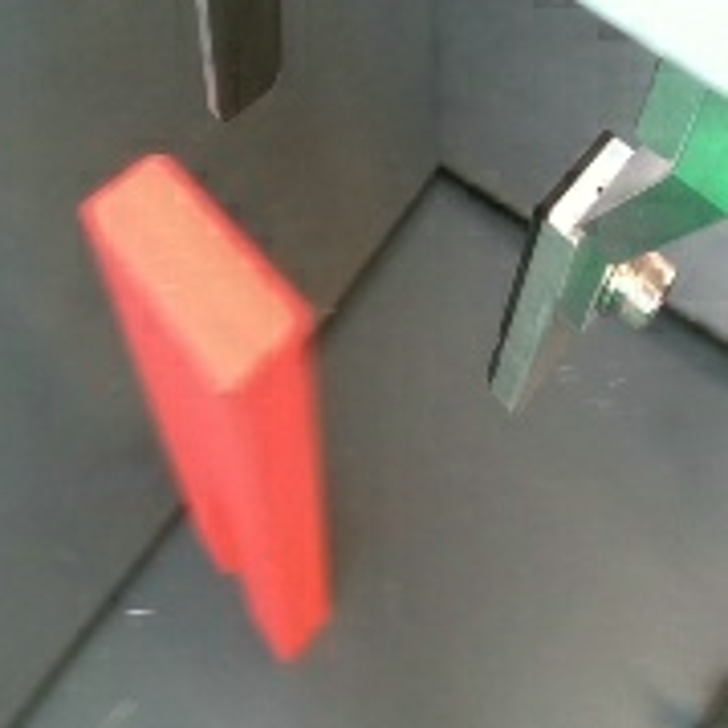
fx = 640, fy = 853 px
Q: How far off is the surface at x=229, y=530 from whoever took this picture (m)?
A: Approximately 0.223 metres.
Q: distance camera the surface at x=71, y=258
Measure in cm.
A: Approximately 25.3 centimetres.
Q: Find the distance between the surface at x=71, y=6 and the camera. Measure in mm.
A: Approximately 253 millimetres.
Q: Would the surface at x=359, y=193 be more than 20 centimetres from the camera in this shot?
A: Yes.
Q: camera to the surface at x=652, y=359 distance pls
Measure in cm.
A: Approximately 33.0 centimetres.
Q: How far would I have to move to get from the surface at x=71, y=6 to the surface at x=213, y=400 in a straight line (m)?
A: Approximately 0.177 metres.
